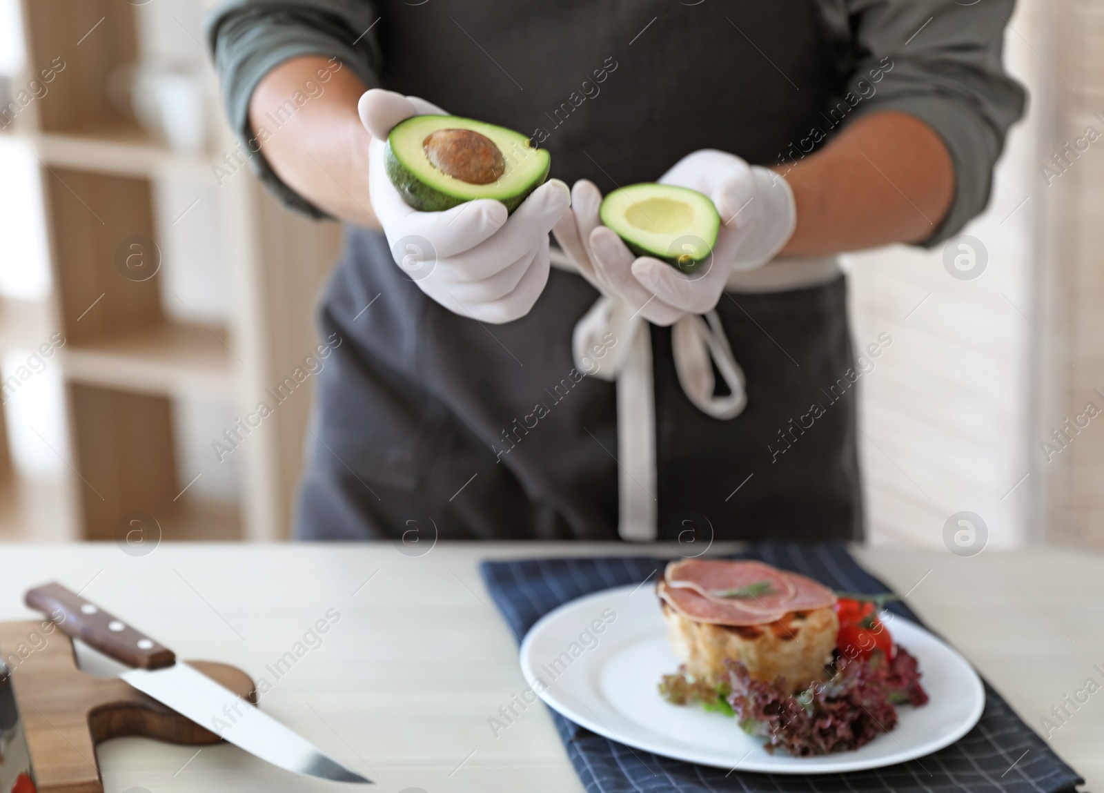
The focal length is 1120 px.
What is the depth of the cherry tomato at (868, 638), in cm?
75.7
